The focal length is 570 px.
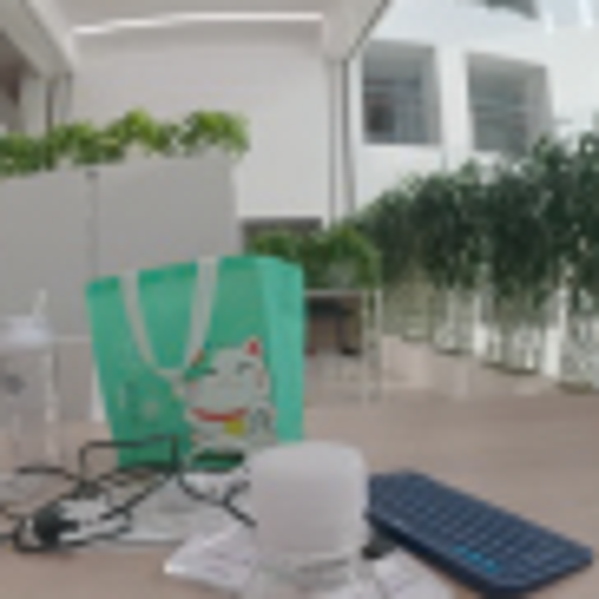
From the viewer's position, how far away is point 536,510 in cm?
51.8

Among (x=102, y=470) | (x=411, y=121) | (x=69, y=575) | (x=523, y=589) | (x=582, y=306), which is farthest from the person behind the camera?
(x=411, y=121)

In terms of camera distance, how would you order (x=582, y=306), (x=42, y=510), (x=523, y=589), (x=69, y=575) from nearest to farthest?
1. (x=523, y=589)
2. (x=69, y=575)
3. (x=42, y=510)
4. (x=582, y=306)

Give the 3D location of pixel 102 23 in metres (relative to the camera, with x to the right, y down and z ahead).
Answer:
(-2.783, -4.140, 7.169)

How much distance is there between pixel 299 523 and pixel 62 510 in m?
0.507

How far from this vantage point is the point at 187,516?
1.732 feet

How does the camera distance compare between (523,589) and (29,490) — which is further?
(29,490)

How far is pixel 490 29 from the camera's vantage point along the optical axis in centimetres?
602.5

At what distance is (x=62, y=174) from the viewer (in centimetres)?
298.1

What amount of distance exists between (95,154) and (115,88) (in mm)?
4982

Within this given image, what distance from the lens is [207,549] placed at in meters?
0.445

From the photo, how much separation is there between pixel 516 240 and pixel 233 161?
5.789 feet

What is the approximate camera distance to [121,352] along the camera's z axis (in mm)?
704

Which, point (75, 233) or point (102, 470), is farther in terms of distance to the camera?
point (75, 233)

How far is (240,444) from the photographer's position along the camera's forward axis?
675mm

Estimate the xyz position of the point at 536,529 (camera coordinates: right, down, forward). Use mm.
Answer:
(209, 194, 445)

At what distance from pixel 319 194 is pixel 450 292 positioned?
12.312ft

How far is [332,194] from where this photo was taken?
7682 mm

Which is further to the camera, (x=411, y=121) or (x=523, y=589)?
(x=411, y=121)

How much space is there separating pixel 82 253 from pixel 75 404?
208.7 centimetres

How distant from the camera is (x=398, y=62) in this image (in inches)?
280.92

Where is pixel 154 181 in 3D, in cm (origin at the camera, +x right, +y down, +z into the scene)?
(-78.4, -67.8, 305.5)

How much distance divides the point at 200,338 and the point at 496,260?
10.692 feet
